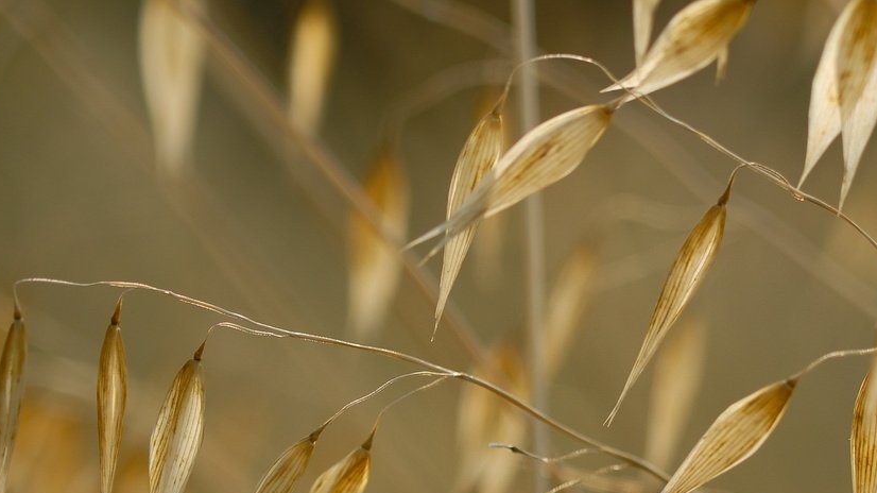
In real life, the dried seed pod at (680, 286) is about 2.4 cm long.
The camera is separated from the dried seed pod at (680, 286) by 11.2 cm.
